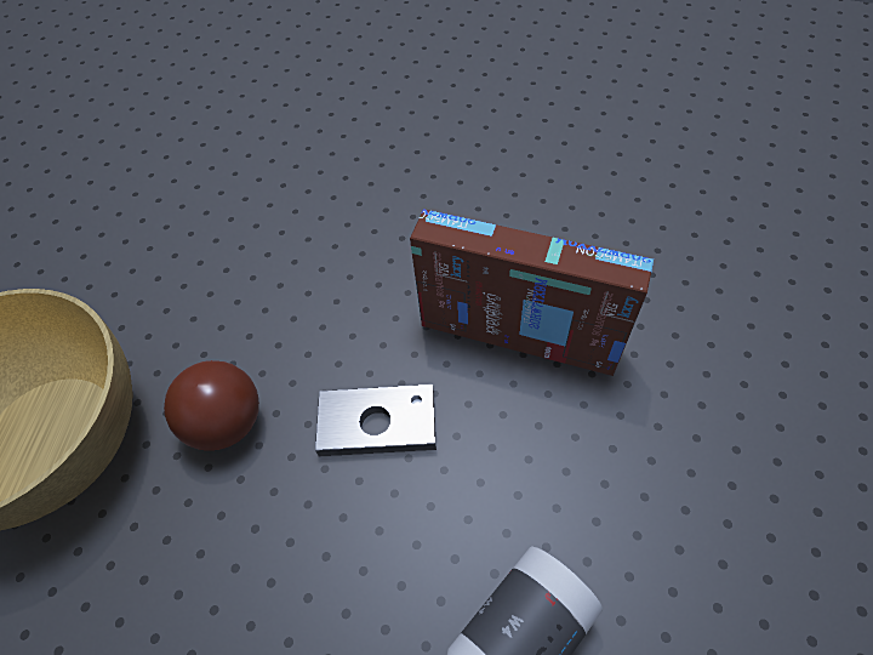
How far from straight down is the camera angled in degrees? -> Approximately 32 degrees.
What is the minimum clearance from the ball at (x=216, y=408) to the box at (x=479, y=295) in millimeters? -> Approximately 121 mm.
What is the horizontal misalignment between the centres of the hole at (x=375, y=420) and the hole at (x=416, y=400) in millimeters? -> Approximately 30 mm.
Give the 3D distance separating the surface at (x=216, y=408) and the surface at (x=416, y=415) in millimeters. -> Approximately 123 mm.
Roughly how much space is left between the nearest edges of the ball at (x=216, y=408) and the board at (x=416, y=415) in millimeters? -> Approximately 37 mm.
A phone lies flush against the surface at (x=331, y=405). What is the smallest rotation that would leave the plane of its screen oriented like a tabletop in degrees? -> Approximately 0 degrees.
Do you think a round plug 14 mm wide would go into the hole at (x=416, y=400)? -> No.
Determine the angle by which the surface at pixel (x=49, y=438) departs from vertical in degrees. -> Approximately 90 degrees.
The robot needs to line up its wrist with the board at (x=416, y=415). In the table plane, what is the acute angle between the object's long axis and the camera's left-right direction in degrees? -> Approximately 2 degrees.
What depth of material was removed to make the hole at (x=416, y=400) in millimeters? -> Approximately 7 mm.
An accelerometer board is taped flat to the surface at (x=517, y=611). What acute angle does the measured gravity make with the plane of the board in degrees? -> Approximately 70 degrees.
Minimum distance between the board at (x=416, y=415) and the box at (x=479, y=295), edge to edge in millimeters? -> Approximately 47 mm.
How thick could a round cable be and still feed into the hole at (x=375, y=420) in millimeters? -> Approximately 21 mm.
